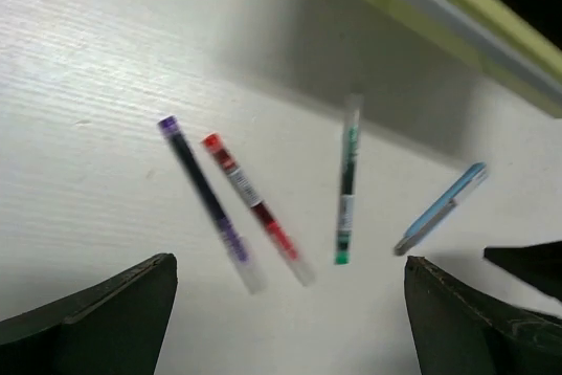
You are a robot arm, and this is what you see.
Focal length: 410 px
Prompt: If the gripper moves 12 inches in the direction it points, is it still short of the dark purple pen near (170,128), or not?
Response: No

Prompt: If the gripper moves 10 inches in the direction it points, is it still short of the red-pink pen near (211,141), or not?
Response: No

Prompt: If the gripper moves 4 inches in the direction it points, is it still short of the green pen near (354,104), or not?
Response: Yes

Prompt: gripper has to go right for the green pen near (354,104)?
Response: Yes

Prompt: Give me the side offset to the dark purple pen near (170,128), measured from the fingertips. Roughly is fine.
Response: Left 8 centimetres

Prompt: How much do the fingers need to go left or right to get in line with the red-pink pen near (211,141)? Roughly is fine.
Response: Left 6 centimetres

